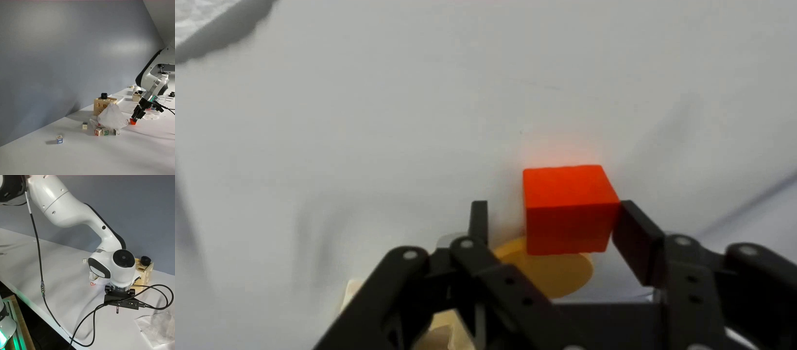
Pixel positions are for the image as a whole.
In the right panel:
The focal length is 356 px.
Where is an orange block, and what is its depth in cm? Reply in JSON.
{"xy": [570, 210], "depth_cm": 15.5}
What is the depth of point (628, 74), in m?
0.140
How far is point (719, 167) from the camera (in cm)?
17.7
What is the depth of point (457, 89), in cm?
14.5
